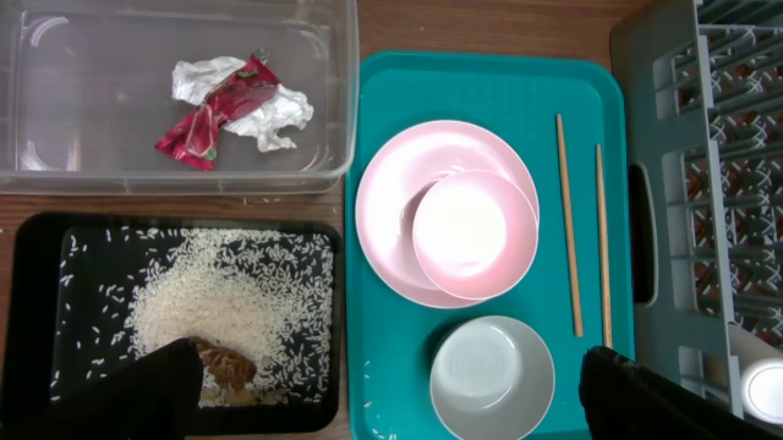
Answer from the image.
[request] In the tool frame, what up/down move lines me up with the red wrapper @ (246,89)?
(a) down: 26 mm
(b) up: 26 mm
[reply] (b) up: 26 mm
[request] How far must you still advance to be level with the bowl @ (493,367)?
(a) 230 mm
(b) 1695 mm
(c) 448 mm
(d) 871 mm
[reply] (a) 230 mm
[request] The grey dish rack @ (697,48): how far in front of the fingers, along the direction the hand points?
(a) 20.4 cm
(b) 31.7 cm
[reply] (b) 31.7 cm
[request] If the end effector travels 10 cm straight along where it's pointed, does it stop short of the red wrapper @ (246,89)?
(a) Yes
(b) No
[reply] (a) Yes
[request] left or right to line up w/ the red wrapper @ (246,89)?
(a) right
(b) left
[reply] (b) left
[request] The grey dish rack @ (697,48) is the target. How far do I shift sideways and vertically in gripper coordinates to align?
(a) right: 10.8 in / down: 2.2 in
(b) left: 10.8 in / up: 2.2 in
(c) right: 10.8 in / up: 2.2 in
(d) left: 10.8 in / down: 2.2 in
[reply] (c) right: 10.8 in / up: 2.2 in
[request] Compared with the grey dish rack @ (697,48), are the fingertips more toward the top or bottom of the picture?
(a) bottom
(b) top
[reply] (a) bottom
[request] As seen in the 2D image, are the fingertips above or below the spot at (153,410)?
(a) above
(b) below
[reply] (a) above
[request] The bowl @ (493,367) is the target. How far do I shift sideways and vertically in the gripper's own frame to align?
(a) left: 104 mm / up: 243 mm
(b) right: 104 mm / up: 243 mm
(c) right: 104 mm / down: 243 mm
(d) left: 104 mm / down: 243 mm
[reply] (c) right: 104 mm / down: 243 mm
